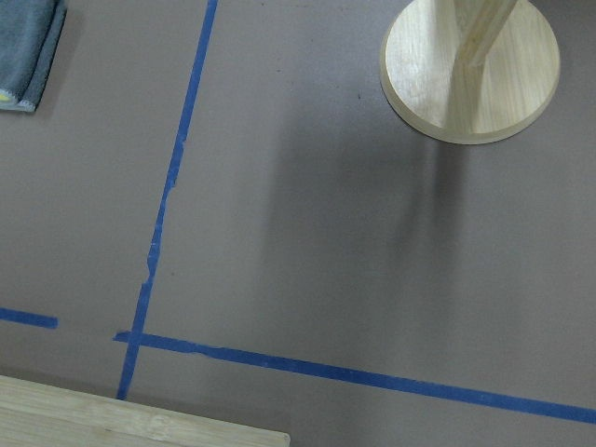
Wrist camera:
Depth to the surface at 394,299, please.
13.5 in
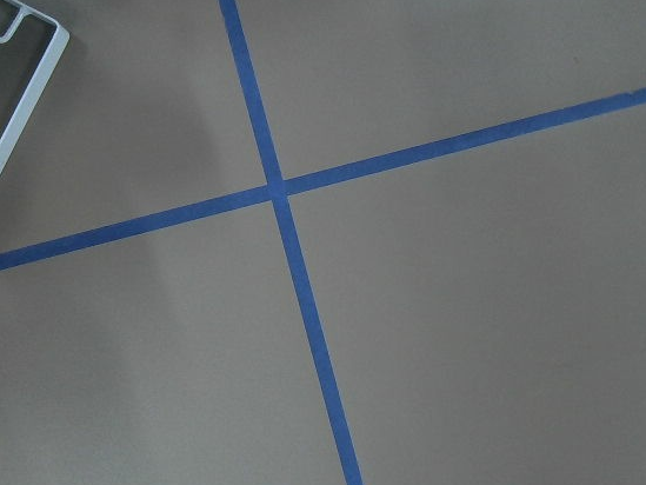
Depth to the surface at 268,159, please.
13.6 in
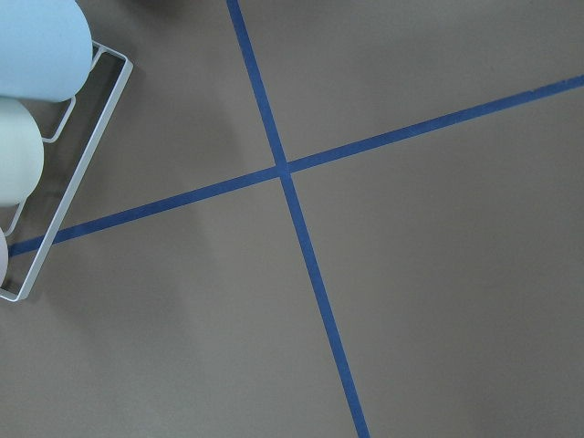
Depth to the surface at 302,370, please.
14.7 in
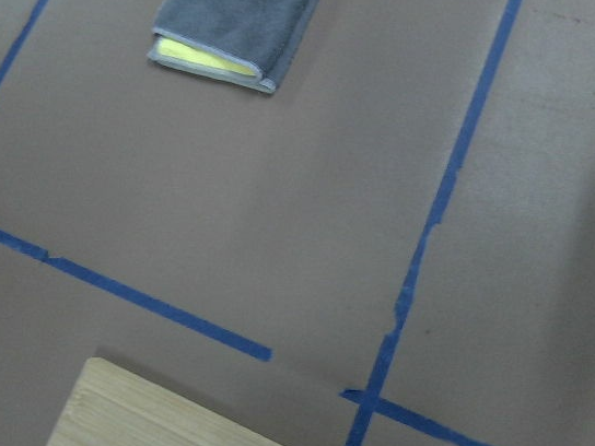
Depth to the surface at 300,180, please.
15.2 in
